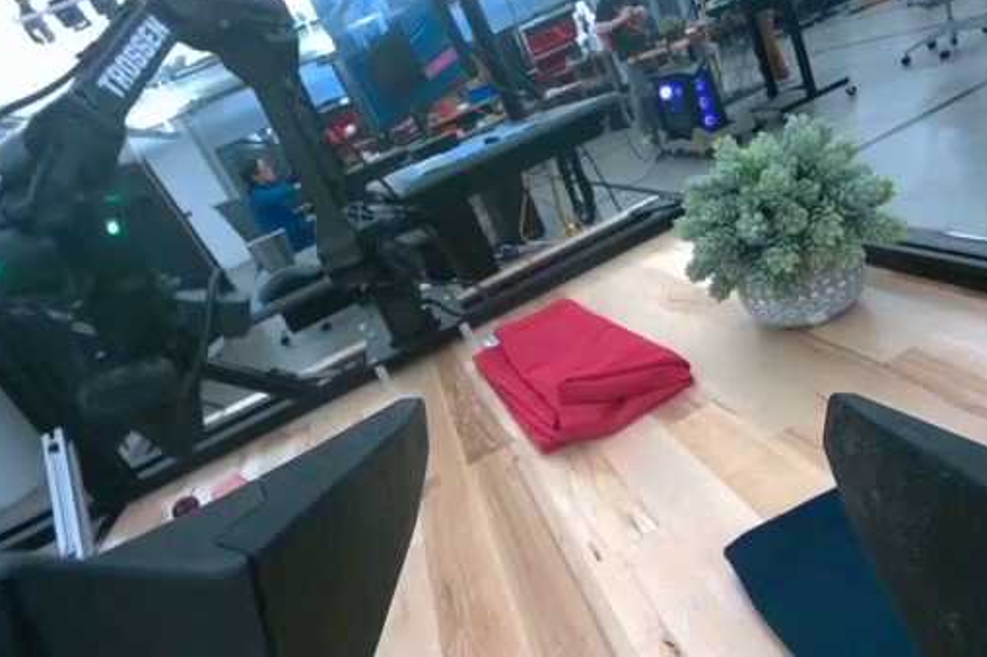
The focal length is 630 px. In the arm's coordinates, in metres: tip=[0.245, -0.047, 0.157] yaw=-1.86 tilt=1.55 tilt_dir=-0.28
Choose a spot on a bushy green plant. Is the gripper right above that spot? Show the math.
Bushy green plant: at (783, 218)
Going straight down, the gripper lands: below the image
Offset right in the image ≈ 0.107 m
Offset up in the image ≈ 0.300 m
Image right, in the arm's axes = (cos(yaw), sin(yaw)) = (cos(-1.86), sin(-1.86)) = (-0.285, -0.958)
Image up, in the arm's axes = (-sin(yaw), cos(yaw)) = (0.958, -0.285)
Move = offset right × image right + offset up × image up = 0.107 × (-0.285, -0.958) + 0.300 × (0.958, -0.285) = (0.257, -0.188) m
Goal = tip + move = (0.245, -0.047) + (0.257, -0.188) = (0.502, -0.235) m
Distance to move = √(0.257² + (-0.188)²) = 0.318 m
Lined up (within 0.02 m)? 0.318 ≥ 0.02, so no
